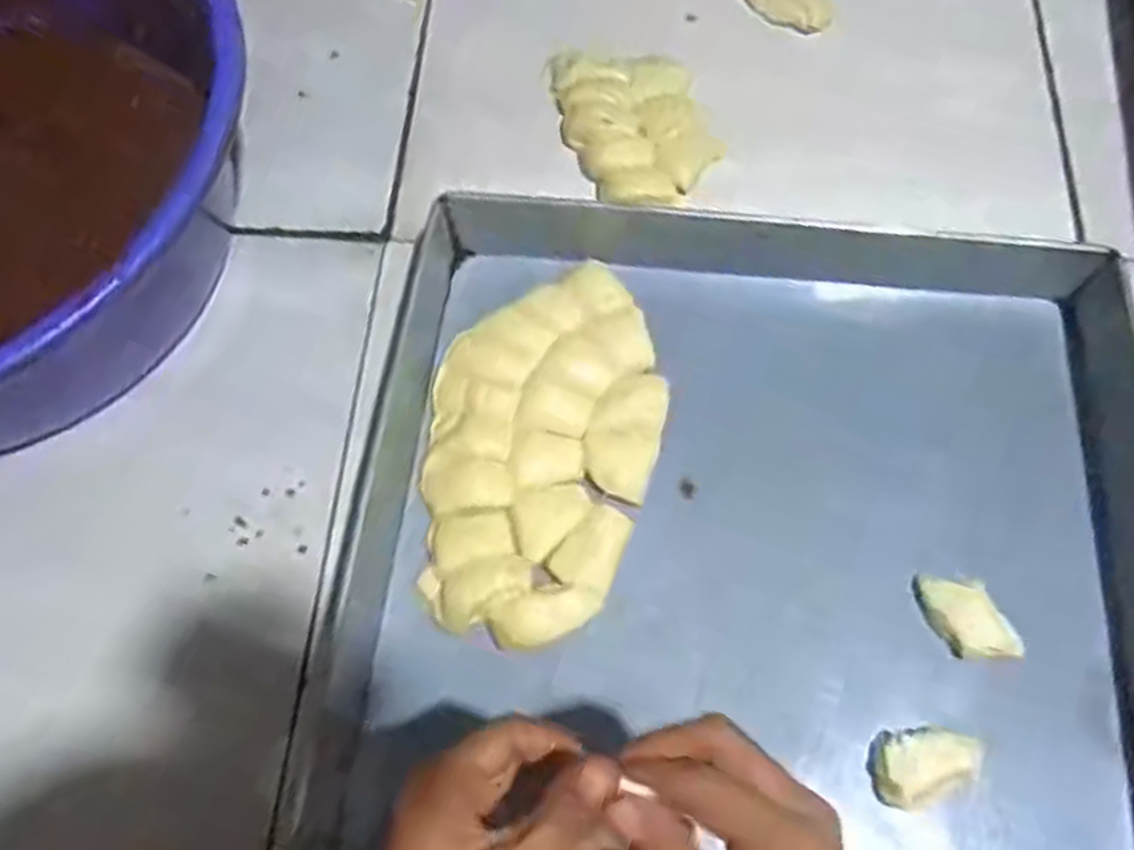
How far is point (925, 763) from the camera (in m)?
0.492
